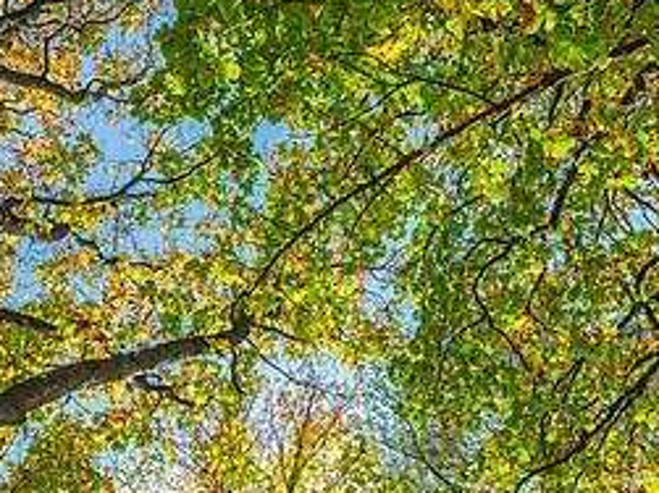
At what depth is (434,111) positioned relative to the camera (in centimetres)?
305

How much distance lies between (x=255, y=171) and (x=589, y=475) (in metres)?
3.11

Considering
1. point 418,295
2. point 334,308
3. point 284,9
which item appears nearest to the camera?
point 284,9

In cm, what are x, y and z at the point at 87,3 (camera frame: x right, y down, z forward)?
(-281, -276, 738)

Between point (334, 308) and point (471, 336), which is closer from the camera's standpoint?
point (471, 336)

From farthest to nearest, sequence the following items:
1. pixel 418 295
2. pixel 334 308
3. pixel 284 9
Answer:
pixel 334 308 > pixel 418 295 > pixel 284 9

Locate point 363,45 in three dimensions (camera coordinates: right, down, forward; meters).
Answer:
(0.13, -0.85, 2.86)

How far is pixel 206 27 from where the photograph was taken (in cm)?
252

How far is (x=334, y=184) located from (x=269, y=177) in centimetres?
108

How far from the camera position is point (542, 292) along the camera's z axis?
15.7ft

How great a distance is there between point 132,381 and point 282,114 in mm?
4003

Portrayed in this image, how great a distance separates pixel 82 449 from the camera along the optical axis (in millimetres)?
6017

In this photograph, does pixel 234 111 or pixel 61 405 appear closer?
pixel 234 111

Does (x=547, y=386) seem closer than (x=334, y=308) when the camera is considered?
Yes

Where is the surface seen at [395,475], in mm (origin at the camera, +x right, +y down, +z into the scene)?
(720, 2600, 6914)

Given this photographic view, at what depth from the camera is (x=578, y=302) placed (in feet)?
15.4

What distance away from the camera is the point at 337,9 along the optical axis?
101 inches

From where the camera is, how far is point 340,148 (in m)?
4.51

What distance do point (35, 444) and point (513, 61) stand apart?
18.7 ft

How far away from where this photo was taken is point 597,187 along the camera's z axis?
4.07m

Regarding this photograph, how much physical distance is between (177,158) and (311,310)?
1754mm

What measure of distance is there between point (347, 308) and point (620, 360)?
2.41 meters

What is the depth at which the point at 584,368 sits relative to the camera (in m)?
4.61
